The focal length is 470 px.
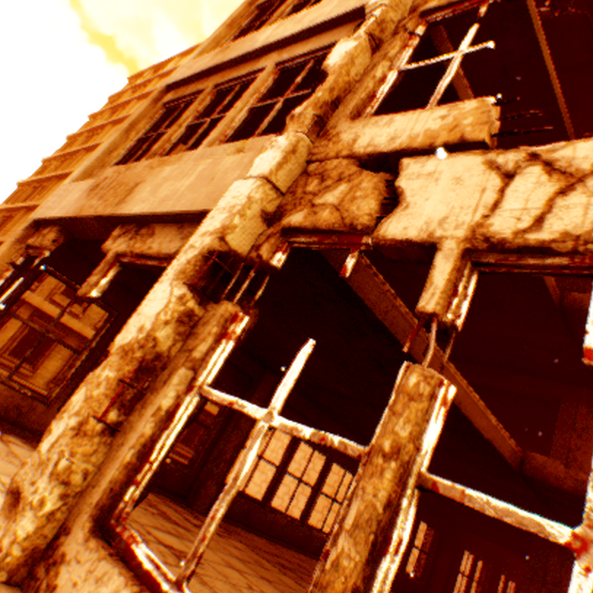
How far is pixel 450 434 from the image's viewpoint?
24.3 ft

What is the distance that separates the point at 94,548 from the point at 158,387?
30.9 inches

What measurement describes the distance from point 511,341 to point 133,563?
975cm

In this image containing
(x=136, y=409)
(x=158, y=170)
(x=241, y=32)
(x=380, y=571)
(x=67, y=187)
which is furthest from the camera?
(x=241, y=32)

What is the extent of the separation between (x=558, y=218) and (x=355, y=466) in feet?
37.7

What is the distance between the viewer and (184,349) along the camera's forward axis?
3014 mm

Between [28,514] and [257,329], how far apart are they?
492cm

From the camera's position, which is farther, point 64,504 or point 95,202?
point 95,202

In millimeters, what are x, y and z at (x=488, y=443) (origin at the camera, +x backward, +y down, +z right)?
(-6773, 2060, 2779)

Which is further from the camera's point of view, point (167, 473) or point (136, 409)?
point (167, 473)

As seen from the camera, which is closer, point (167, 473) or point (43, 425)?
point (43, 425)

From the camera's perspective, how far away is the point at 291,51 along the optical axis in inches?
217

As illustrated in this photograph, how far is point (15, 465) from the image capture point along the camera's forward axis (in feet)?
17.5

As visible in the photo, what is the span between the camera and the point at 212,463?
9.31 meters

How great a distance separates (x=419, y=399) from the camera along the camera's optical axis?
1855 millimetres

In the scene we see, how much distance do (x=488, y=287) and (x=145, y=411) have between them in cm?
761

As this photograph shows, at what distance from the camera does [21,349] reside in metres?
31.5

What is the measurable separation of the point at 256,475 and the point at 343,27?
2445 inches

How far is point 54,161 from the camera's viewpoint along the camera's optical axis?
41443mm

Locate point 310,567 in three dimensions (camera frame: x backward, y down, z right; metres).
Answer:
(-9.52, 4.91, 0.34)

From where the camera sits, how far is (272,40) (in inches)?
231

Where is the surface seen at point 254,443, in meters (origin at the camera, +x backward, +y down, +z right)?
(-2.35, 0.66, -0.18)

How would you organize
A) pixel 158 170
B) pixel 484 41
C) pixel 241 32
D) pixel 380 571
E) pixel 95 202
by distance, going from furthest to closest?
pixel 241 32 > pixel 484 41 > pixel 95 202 > pixel 158 170 > pixel 380 571
